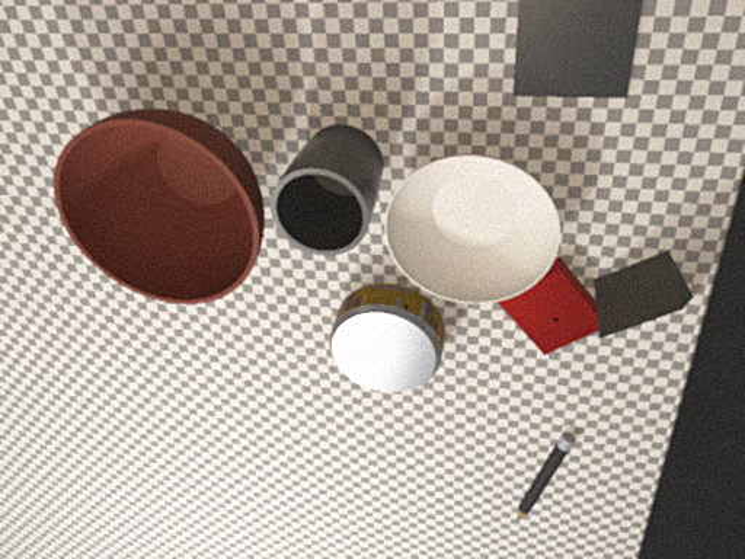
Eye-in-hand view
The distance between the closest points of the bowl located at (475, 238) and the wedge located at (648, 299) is 4 cm.
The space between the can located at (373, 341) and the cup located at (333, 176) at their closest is 7 cm.
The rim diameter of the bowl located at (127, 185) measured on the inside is 13 cm.
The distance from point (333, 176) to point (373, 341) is 16 cm.
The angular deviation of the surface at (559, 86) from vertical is 90 deg.
